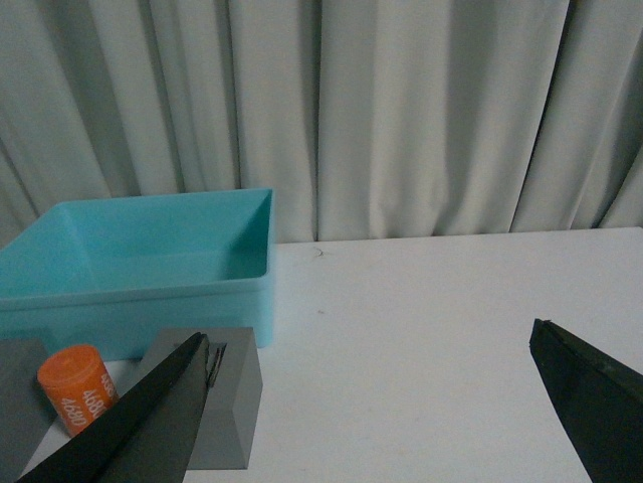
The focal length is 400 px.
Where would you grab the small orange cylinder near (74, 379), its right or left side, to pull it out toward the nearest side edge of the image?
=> Left.
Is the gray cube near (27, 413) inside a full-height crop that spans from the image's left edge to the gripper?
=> Yes.
